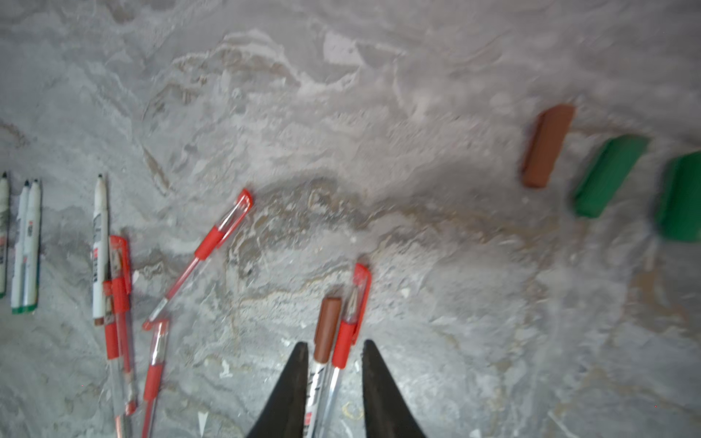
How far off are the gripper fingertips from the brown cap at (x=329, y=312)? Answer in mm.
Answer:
Around 71 mm to the brown cap at (x=329, y=312).
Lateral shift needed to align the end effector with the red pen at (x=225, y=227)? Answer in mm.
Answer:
My estimate is 90 mm left.
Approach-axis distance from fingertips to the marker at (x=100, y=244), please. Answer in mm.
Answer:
134 mm forward.
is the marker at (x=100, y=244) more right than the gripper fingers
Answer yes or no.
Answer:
no
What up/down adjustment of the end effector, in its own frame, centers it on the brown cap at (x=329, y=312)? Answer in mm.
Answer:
Go 41 mm down.
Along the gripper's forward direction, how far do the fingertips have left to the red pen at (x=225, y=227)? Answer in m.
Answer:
0.107 m forward.
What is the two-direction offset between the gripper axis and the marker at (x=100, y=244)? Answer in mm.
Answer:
Move 227 mm left and 39 mm down.
